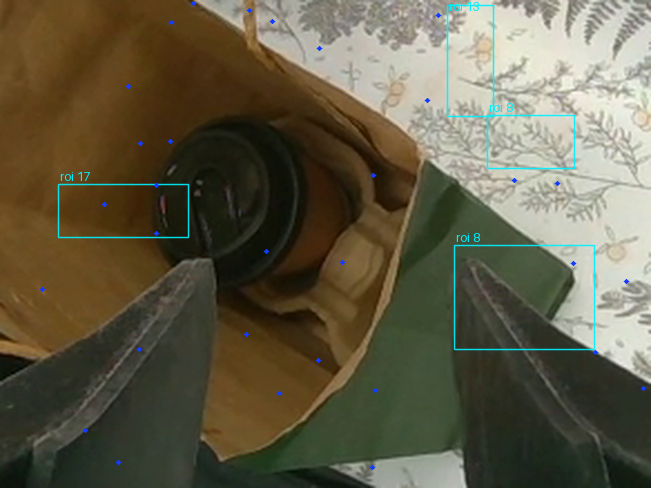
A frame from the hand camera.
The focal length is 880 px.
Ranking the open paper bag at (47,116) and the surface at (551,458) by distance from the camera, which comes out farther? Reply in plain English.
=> Comparing the surface at (551,458) and the open paper bag at (47,116), the more distant object is the open paper bag at (47,116).
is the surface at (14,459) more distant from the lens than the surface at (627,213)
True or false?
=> false
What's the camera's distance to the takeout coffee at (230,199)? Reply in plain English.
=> The takeout coffee at (230,199) has a depth from the camera of 43.8 centimeters.
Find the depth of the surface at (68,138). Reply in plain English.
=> The distance from the camera to the surface at (68,138) is 41.0 centimeters.
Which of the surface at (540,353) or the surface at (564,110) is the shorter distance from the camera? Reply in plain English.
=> Comparing how far the surface at (540,353) and the surface at (564,110) are from the camera, the nearer is the surface at (540,353).
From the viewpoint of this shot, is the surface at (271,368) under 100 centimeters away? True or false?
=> true
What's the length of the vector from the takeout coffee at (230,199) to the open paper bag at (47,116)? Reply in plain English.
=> The estimated distance from the open paper bag at (47,116) to the takeout coffee at (230,199) is 9.6 centimeters.
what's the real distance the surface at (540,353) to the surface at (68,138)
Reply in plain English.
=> The distance from the surface at (540,353) to the surface at (68,138) is 34.7 centimeters.
